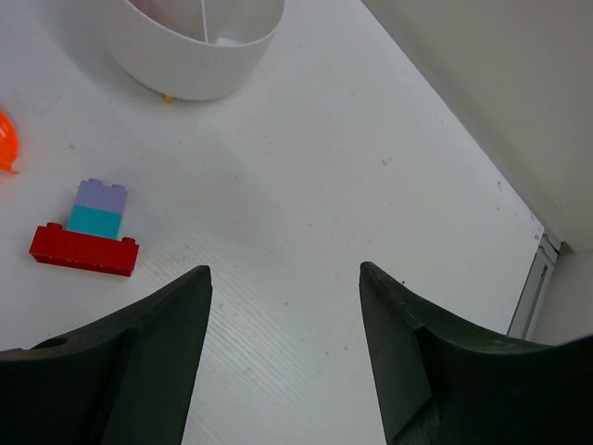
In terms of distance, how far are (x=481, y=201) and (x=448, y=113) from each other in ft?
0.46

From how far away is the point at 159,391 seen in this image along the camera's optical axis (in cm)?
9.4

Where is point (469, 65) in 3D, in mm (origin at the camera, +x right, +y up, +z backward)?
(247, 232, -525)

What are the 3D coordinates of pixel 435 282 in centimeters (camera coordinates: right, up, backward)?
(16.2, -6.7, -43.1)

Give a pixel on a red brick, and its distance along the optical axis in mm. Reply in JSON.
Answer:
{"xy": [83, 250], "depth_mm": 246}

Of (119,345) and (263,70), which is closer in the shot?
(119,345)

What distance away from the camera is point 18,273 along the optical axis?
25.1cm

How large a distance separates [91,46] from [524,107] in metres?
0.54

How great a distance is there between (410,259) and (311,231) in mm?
132

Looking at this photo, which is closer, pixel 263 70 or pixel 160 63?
pixel 160 63

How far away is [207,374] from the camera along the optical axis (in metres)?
0.29

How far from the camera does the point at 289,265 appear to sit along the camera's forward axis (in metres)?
0.35

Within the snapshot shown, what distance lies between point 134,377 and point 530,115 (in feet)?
1.98

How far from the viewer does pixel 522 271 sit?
51.5 centimetres

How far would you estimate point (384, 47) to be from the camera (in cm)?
51.3

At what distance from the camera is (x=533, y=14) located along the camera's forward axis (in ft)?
1.45

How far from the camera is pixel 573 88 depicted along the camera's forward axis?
1.531 feet

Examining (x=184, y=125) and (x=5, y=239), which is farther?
(x=184, y=125)
